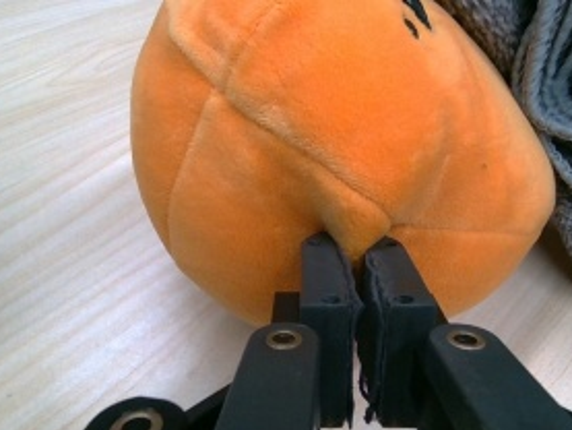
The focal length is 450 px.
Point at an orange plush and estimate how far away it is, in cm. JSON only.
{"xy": [327, 114], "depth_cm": 9.5}
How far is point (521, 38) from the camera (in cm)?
14.6
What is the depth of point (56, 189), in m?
0.190
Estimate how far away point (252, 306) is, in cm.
10.5
